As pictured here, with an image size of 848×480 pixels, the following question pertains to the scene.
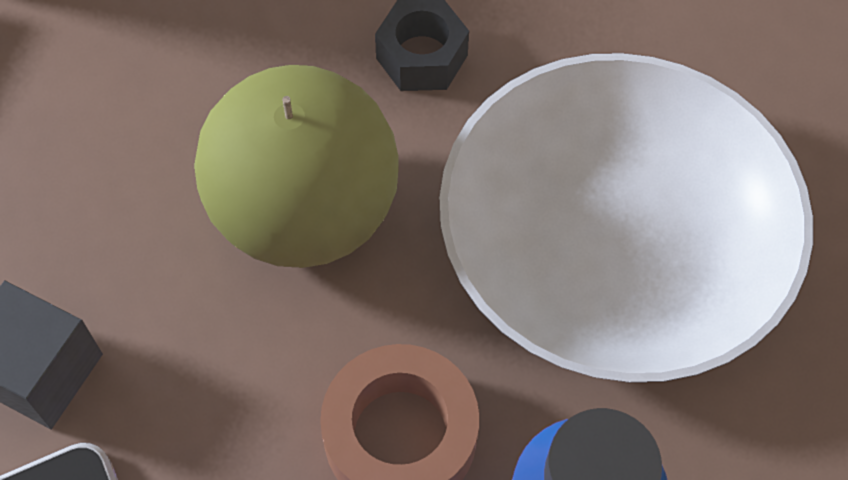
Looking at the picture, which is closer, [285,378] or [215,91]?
[285,378]

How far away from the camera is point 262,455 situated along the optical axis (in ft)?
1.400

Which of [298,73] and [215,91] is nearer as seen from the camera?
[298,73]

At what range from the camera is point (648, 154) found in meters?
0.476

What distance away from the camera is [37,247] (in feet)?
1.517

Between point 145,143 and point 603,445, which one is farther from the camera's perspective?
point 145,143

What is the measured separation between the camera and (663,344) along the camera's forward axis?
1.430 ft

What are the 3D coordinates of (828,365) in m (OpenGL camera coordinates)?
(0.144, -0.045, -0.443)

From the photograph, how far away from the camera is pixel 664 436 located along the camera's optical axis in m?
0.431

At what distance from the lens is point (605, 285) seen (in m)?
0.452

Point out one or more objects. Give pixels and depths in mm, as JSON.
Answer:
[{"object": "cube", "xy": [41, 355], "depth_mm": 409}, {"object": "bowl", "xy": [626, 217], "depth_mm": 465}]

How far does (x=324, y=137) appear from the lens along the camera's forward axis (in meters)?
0.410

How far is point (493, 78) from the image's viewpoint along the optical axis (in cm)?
49.8

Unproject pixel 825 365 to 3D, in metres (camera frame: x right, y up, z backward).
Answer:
(0.143, -0.045, -0.443)

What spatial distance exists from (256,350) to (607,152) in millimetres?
153

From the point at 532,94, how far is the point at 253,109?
0.112 metres

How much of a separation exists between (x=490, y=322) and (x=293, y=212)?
8.7 cm

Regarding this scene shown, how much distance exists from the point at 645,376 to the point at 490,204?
9.0 cm
